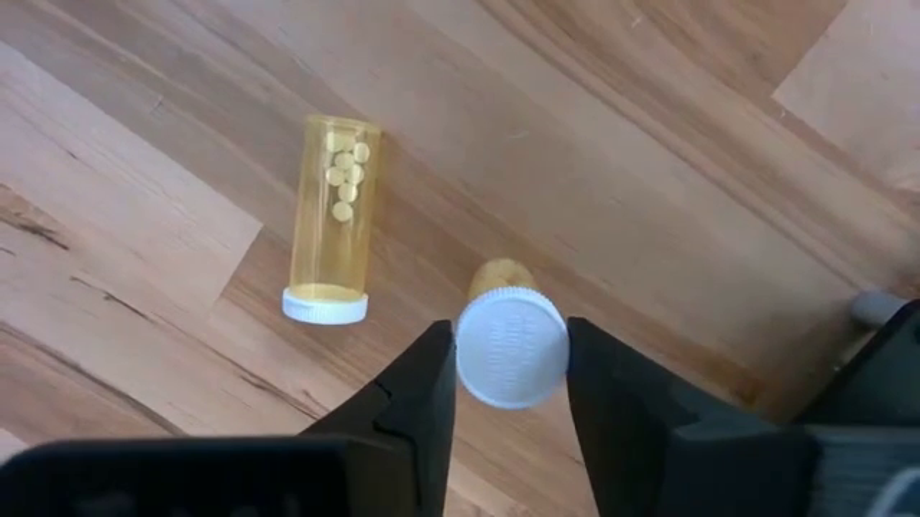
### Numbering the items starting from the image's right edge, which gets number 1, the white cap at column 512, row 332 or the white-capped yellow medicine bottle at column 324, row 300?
the white cap

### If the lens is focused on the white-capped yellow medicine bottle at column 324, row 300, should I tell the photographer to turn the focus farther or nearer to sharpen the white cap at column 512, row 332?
nearer

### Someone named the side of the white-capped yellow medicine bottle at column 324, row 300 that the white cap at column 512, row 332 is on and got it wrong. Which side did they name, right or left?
left

